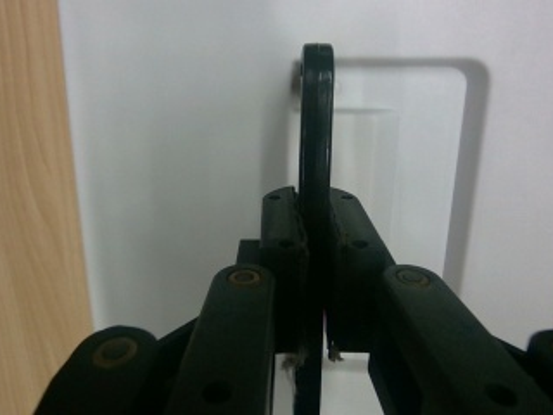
distance camera the black lid handle located at column 317, row 130
Tell me briefly.
Somewhere near 94 mm.
Compute the depth of point column 420, row 172 in camera coordinates. Tell me briefly.
About 274 mm.
Can you tell how far point column 521, row 33 is from the camera? Answer in a sentence.
The depth is 247 mm.
Determine the distance from point column 344, row 90 to the black lid handle located at column 317, row 130. Tell me briefly.
Around 192 mm, point to point.
